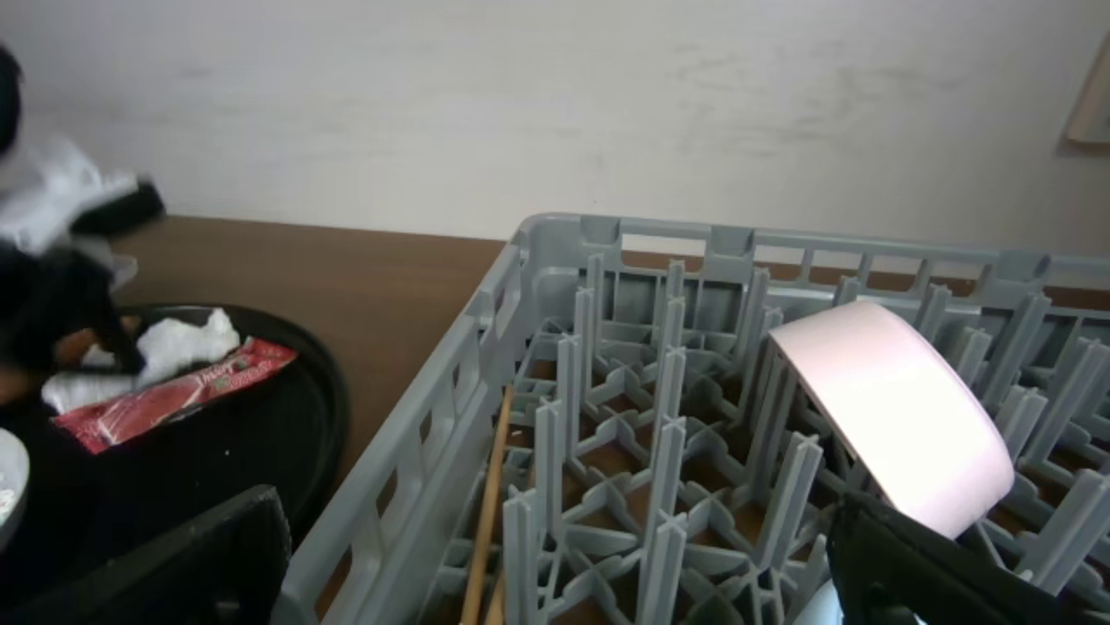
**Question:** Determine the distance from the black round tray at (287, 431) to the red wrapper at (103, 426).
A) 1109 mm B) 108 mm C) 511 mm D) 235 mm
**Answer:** B

